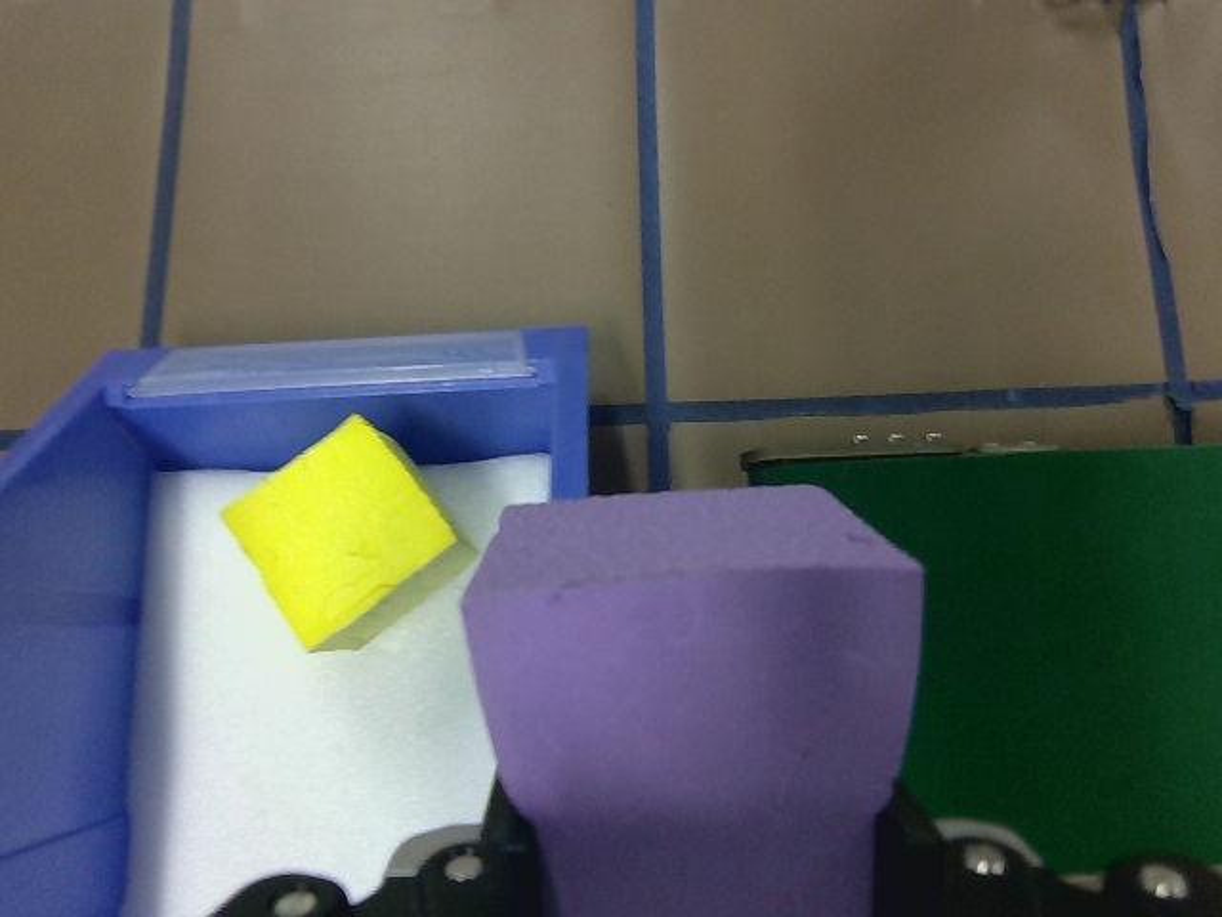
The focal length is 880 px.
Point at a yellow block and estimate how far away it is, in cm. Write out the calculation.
Location: (346, 530)
Edge pixels: (271, 593), (423, 482)
Apparent span = √((423 - 271)² + (593 - 482)²) = 188 px
Physical span ≈ 6.3 cm
Depth = focal length · physical span / apparent span = 880 · 6.3 / 188 = 29.5 cm
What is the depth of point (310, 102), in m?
0.440
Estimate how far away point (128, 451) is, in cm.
35.3
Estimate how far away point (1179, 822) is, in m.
0.302
